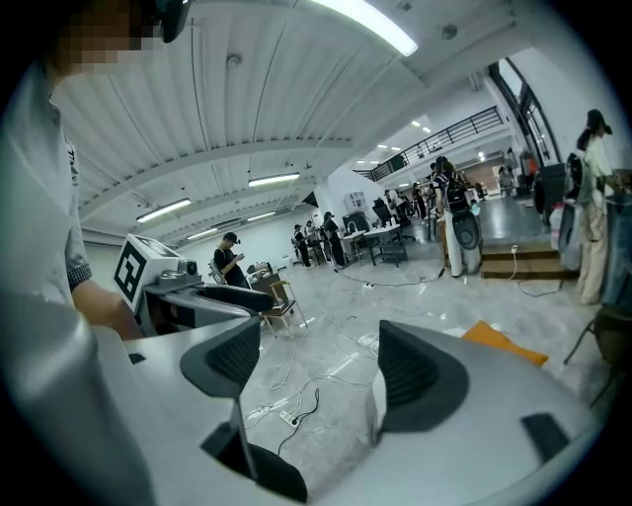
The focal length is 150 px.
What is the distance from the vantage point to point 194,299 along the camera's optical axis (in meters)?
0.107

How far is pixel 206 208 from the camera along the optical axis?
10.616ft

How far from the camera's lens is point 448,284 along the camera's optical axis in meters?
1.465

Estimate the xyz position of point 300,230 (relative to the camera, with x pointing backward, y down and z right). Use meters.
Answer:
(-5.117, -0.694, -0.536)

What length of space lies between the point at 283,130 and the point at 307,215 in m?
3.577

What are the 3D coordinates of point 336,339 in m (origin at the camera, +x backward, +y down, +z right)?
(-1.439, 0.943, 0.214)

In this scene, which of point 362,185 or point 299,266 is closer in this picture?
point 362,185

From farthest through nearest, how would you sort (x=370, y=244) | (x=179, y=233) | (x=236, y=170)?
(x=179, y=233)
(x=370, y=244)
(x=236, y=170)

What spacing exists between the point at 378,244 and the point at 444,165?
2082mm

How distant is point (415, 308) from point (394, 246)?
5.640 feet

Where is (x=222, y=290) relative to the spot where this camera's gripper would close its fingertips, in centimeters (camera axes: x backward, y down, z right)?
(-8.0, 0.2, -12.4)

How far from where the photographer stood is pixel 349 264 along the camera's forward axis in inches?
160.45

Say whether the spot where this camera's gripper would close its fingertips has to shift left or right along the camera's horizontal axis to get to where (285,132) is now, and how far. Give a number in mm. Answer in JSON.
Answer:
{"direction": "left", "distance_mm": 475}

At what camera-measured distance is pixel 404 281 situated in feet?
6.671

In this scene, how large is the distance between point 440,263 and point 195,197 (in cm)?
508.9

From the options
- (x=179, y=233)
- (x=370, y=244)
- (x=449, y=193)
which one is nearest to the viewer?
(x=449, y=193)

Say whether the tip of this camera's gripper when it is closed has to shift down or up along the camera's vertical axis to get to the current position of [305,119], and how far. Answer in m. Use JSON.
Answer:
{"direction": "up", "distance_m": 2.017}

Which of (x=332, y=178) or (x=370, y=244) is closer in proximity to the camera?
(x=370, y=244)

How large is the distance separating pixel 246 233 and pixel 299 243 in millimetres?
1857

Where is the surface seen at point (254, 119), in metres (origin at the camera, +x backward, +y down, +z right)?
(-1.469, -1.703, -0.799)

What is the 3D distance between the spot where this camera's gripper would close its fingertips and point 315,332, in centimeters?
183.0

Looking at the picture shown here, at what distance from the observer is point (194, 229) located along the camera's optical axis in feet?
13.425

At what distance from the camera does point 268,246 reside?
5.051m

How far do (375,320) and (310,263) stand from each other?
428.1cm

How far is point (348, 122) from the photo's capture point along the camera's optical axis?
6.840ft

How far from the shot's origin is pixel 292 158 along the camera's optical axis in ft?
9.472

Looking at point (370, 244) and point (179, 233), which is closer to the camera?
point (370, 244)
